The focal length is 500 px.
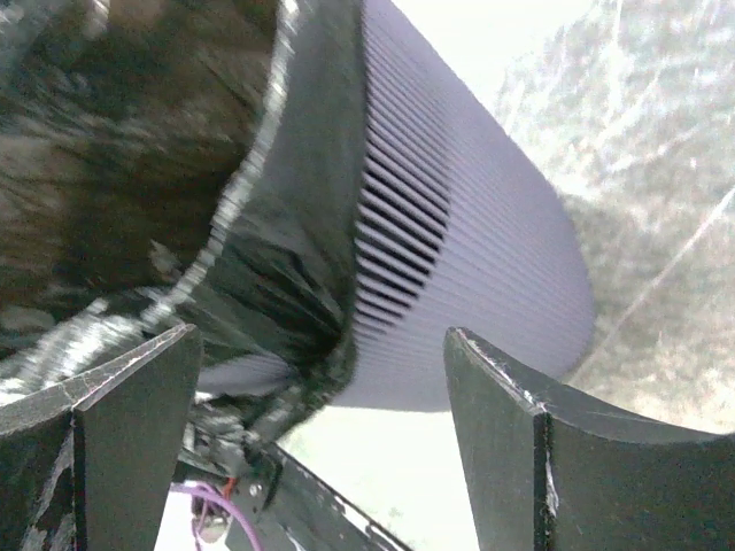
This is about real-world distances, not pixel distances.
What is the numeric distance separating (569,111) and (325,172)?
0.360m

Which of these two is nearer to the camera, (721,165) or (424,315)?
(424,315)

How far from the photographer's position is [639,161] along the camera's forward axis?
15.31 inches

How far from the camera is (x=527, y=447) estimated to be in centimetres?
8.4

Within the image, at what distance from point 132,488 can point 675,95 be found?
0.440 metres

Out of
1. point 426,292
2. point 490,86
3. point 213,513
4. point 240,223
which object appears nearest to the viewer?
point 240,223

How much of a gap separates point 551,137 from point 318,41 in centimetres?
34.9

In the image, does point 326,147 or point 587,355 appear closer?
point 326,147

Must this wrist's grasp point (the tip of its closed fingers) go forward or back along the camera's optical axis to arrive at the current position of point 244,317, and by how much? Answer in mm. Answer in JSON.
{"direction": "forward", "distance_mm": 19}

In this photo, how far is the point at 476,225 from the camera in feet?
0.756

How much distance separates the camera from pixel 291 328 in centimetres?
18.1

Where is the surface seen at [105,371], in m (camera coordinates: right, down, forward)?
(-0.054, 0.020, 0.100)

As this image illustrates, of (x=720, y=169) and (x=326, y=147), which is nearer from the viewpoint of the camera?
(x=326, y=147)

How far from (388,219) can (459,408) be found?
0.261 ft

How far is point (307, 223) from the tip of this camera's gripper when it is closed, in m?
0.037

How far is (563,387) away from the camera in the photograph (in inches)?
3.81

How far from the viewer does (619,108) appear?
1.354 ft

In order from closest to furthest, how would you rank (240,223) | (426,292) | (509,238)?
(240,223), (426,292), (509,238)

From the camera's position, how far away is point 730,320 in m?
0.319

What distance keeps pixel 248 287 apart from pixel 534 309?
191 mm

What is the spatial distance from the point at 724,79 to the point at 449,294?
11.83 inches

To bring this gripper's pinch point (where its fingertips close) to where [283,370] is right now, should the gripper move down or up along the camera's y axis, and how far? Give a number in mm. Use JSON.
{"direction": "down", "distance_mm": 20}

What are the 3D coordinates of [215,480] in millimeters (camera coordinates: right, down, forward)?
(-182, 244, 584)

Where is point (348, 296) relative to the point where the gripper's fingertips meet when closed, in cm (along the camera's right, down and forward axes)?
(0.7, -1.0, 2.9)

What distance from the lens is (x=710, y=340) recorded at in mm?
323

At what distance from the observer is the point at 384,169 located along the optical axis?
0.178m

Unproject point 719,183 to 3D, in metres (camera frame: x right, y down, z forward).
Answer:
(0.238, -0.063, 0.348)
